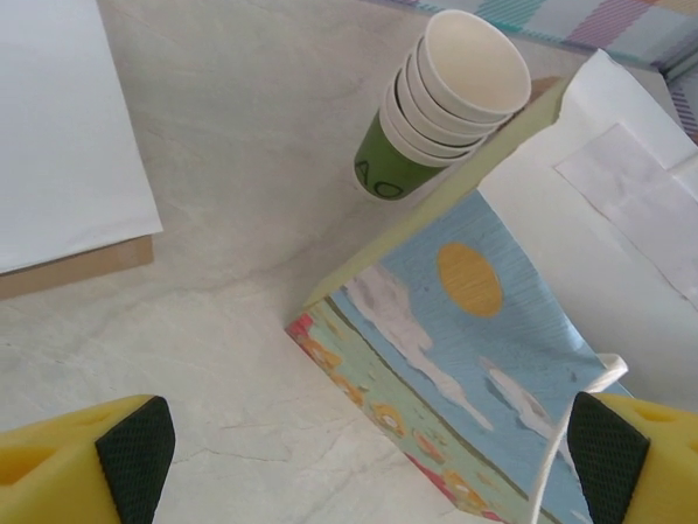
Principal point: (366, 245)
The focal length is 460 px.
how far is the paper cup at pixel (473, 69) from the camera along each axis (x right, y up, z backward)? give three numbers in centimetres. Answer: [8.0, 13.2, -34.3]
